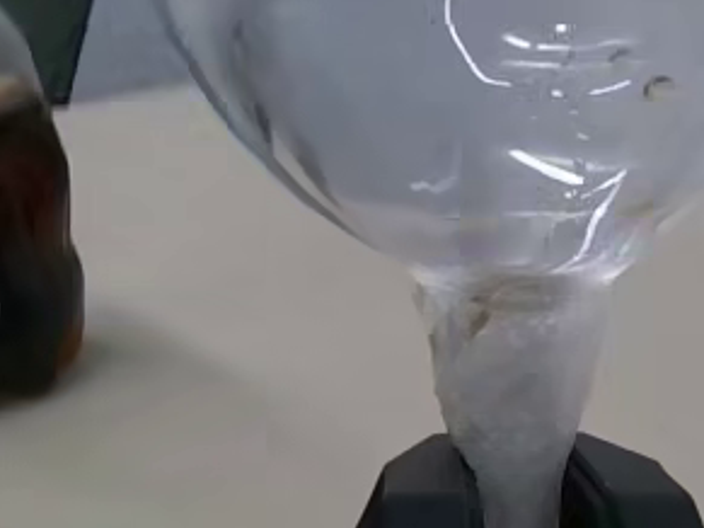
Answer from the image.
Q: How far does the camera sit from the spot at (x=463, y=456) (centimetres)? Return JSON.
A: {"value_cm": 8.7}
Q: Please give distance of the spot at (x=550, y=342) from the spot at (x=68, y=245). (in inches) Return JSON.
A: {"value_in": 10.4}
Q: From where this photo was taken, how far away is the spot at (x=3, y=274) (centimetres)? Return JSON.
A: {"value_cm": 29.1}
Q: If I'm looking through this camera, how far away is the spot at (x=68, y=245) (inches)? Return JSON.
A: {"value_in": 12.6}
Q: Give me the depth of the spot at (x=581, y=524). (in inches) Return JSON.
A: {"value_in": 3.1}
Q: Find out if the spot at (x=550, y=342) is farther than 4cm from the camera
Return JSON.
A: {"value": true}
